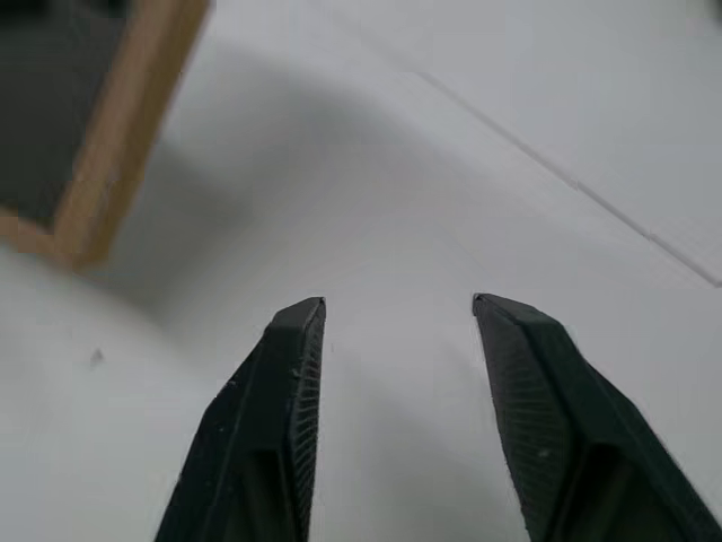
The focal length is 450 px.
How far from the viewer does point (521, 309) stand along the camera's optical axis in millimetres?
84

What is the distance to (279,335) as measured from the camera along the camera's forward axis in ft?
0.251

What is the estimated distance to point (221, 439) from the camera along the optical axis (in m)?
0.062

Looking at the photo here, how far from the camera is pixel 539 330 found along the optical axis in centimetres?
7.4

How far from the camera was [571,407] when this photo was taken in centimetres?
6.2

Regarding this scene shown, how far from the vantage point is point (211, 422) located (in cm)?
6.4

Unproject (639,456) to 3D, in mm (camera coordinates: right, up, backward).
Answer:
(38, -25, -59)

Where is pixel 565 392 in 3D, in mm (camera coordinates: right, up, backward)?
(30, -17, -63)

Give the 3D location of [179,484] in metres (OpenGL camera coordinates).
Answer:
(-0.023, -0.028, -0.059)

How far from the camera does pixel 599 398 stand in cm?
6.3

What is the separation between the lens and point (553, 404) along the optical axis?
2.50 inches

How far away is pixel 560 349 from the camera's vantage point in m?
0.070
